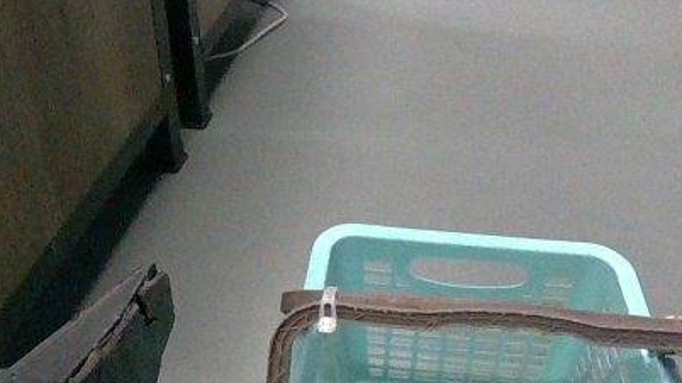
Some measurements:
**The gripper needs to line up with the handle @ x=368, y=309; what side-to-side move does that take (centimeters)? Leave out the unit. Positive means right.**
-1.1

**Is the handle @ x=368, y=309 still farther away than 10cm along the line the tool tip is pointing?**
yes

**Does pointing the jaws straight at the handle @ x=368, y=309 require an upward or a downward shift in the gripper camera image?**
down

